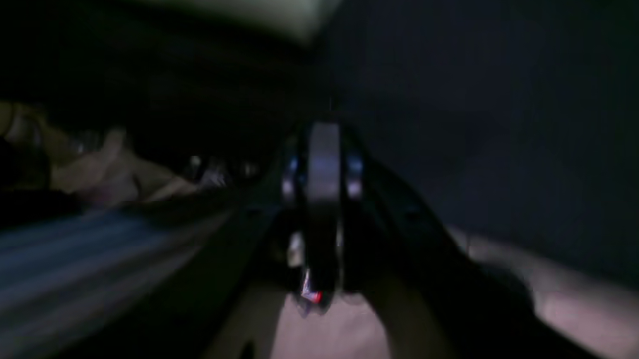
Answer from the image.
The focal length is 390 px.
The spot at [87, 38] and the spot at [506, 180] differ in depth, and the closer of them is the spot at [506, 180].
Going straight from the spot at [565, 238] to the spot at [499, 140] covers fifty-four millimetres.
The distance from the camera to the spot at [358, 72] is one hundred ninety-four millimetres.
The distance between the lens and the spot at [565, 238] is one hundred seventy-three millimetres.
